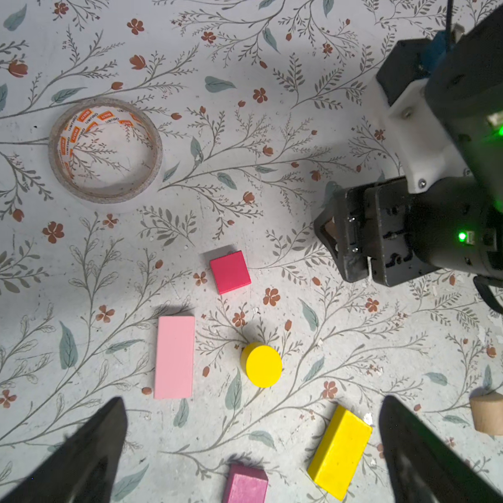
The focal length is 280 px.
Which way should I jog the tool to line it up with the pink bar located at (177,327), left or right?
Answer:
left
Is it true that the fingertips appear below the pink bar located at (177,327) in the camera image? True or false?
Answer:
true
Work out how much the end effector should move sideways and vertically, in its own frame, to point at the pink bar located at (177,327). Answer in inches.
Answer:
2.3 inches left / 2.7 inches down
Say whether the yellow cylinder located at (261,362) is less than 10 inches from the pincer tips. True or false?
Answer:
true
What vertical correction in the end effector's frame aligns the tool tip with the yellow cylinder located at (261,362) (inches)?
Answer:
3.4 inches down
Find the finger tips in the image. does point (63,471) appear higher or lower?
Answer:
lower
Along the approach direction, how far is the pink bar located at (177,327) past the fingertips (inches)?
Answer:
4.8 inches
